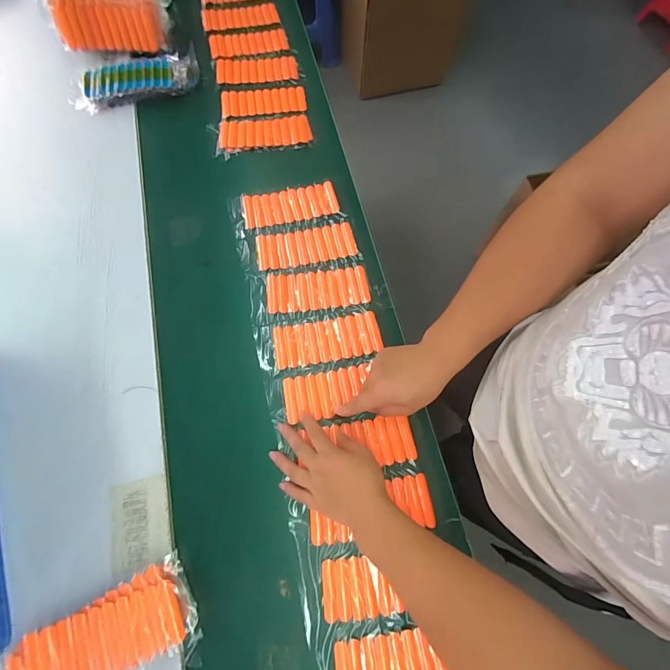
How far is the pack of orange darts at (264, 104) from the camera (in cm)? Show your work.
Edge pixels: (221, 105), (306, 98)
Real size ≈ 16.1 cm
Size in the image = √((306 - 221)² + (105 - 98)²) = 85 px
Focal length ≈ 370 px
Distance = focal length × real size / size in the image = 370 × 16.1 / 85 = 70.1 cm
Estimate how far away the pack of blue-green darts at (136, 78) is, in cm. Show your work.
Edge pixels: (72, 102), (199, 73)
Real size ≈ 24.1 cm
Size in the image = √((199 - 72)² + (102 - 73)²) = 130 px
Distance = focal length × real size / size in the image = 370 × 24.1 / 130 = 68.6 cm
